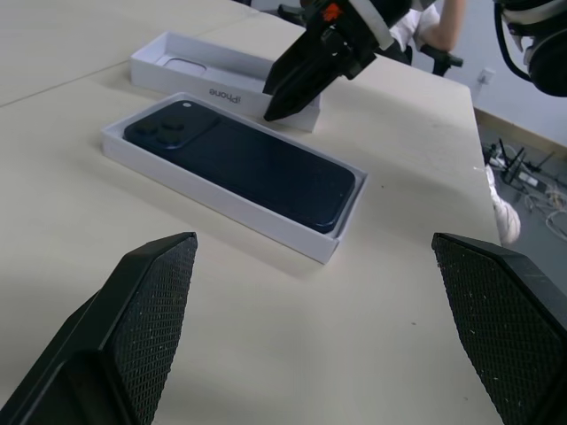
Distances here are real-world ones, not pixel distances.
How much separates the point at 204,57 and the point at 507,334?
39.0 centimetres

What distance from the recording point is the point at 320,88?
284 millimetres

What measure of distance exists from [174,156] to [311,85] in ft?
0.423

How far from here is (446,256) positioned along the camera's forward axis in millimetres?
93

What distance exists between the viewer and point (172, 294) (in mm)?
82

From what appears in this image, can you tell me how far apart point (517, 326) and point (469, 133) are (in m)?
0.436

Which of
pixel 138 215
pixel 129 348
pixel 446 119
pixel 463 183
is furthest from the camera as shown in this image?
pixel 446 119

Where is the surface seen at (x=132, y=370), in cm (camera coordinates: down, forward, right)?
(2.8, 6.2, -2.7)

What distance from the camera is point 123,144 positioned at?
0.225 m

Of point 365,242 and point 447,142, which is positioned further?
point 447,142

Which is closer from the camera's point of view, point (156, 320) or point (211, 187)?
point (156, 320)

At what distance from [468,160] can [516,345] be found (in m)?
0.355

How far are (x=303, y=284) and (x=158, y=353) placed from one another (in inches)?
5.19

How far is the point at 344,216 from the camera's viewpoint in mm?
230

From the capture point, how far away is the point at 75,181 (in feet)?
0.714

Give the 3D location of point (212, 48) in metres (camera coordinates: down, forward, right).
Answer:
(-0.179, 0.373, -0.077)

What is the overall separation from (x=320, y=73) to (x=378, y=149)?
104mm

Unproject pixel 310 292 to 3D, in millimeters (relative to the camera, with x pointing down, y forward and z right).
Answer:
(44, 196, 15)

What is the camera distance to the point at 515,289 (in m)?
0.067

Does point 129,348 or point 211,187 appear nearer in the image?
point 129,348

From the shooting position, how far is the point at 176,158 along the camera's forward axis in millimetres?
223

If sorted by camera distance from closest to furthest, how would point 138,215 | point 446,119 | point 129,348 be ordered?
1. point 129,348
2. point 138,215
3. point 446,119

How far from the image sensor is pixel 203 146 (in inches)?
9.45
